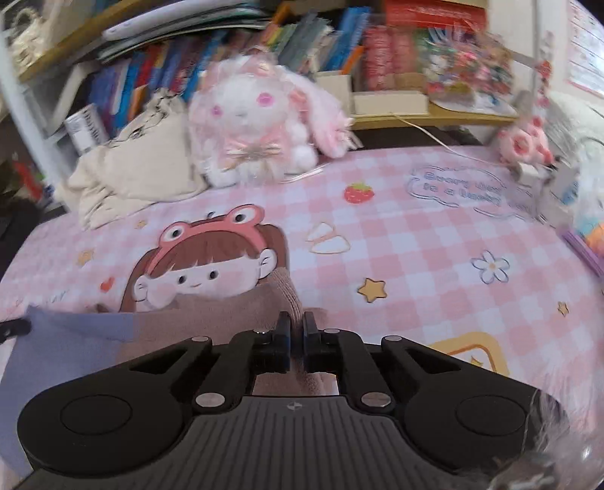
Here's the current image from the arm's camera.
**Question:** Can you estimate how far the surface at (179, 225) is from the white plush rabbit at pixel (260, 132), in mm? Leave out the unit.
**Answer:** 157

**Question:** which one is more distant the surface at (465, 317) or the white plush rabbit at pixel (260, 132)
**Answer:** white plush rabbit at pixel (260, 132)

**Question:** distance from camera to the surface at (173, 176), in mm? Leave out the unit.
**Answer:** 375

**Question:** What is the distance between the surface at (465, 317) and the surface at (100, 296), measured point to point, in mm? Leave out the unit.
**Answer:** 385

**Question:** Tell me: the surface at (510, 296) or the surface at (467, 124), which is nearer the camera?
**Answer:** surface at (510, 296)

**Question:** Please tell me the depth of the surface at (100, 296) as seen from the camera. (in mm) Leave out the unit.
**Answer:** 282

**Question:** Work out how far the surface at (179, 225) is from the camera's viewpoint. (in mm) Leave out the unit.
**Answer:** 344

